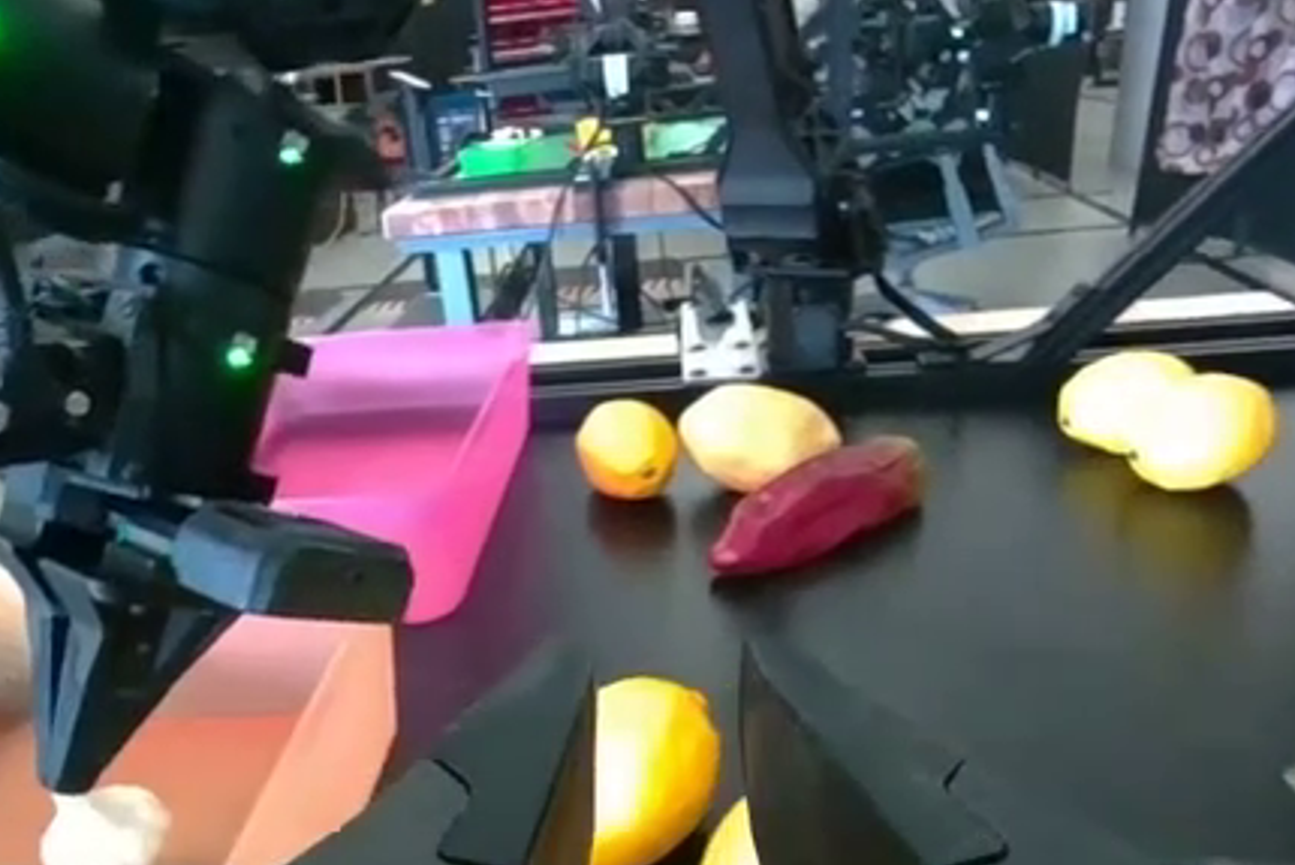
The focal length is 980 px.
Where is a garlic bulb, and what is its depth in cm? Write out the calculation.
Pixel: (103, 833)
Edge pixels: (46, 830), (167, 830)
Apparent span = 167 - 46 = 121 px
Actual span ≈ 3.6 cm
Distance from the camera = focal length · actual span / apparent span = 980 · 3.6 / 121 = 29.2 cm
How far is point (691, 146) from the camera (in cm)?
165.7
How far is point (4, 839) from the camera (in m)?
0.333
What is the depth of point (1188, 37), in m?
3.300
